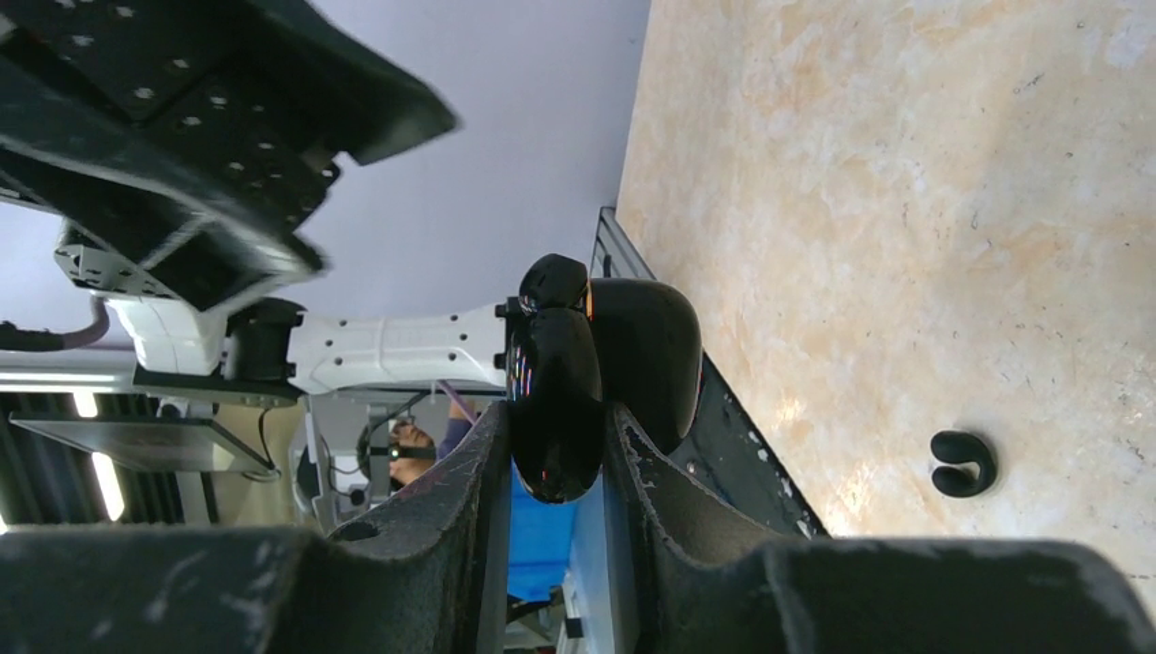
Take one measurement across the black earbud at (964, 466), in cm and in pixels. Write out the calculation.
Physical size ≈ 2.6 cm
Edges: (964, 432), (964, 497)
Size in the image = 497 − 432 = 65 px
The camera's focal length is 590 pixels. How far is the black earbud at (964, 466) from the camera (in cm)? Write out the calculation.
Distance = focal length × physical size / size in the image = 590 × 2.6 / 65 = 23.6 cm
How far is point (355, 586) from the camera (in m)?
0.044
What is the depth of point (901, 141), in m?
0.276
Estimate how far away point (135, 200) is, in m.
0.168
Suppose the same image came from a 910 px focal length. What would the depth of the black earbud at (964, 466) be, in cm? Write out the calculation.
Distance = focal length × physical size / size in the image = 910 × 2.6 / 65 = 36.4 cm
